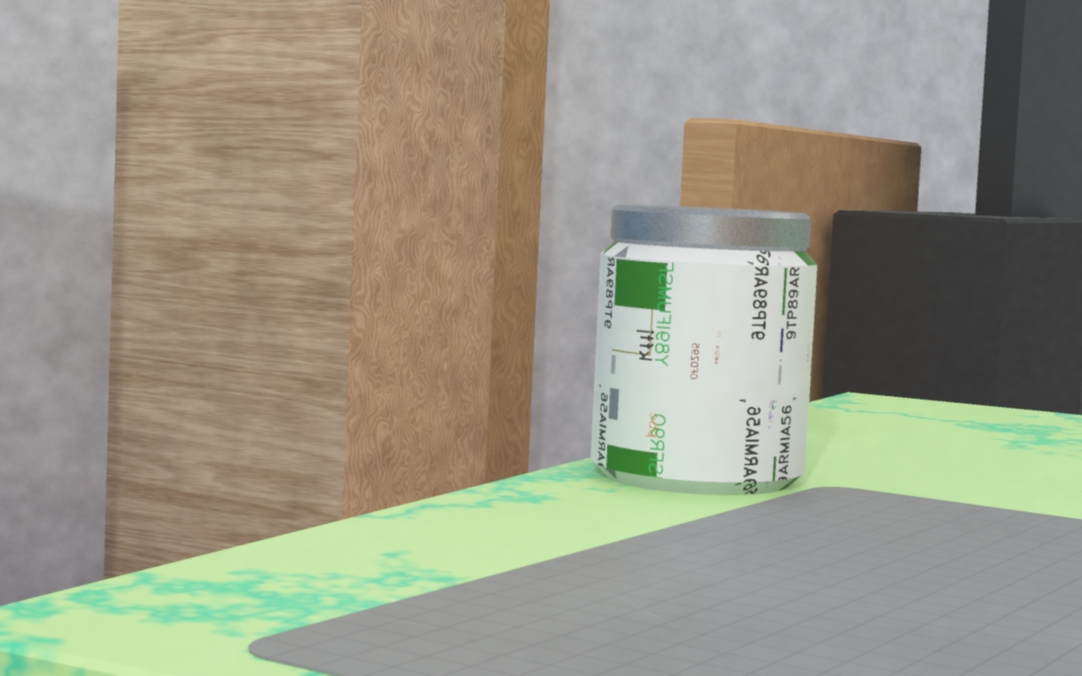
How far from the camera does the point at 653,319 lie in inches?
28.50

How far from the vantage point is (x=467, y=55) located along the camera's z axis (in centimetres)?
203.7

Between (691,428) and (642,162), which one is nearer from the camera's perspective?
(691,428)

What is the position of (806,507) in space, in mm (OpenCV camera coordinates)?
(100, 63, 706)

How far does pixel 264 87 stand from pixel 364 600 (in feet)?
4.713

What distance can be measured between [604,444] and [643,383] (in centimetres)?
3.3

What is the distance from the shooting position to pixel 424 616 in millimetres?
506

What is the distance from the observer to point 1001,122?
185.9 cm

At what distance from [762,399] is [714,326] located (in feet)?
0.114

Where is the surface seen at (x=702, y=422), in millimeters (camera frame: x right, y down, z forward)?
(62, 32, 721)

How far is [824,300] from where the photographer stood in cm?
180.1

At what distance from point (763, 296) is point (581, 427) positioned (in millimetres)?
2560

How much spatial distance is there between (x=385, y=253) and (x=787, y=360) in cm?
122.1

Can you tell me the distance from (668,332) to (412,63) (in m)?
1.261

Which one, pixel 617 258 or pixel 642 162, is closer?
pixel 617 258

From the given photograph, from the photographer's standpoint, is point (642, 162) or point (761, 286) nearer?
point (761, 286)

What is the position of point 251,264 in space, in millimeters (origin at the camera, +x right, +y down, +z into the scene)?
(-295, -75, 1923)

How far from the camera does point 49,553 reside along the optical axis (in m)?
2.897

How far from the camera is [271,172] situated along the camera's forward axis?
190.5 cm

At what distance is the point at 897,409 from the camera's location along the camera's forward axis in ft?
3.430

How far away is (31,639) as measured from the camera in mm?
466
